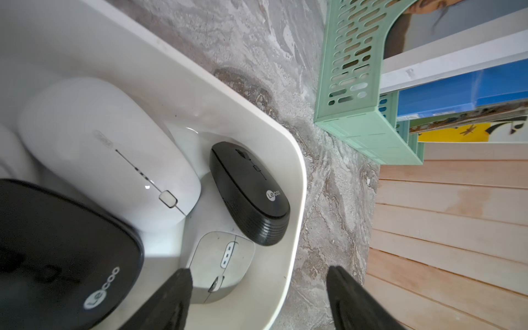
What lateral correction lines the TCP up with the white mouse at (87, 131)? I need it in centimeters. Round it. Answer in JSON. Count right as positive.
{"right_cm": -10}
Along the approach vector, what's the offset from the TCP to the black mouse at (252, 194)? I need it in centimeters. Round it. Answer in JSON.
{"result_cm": 6}
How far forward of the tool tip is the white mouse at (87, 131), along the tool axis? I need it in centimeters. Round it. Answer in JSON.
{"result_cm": 4}
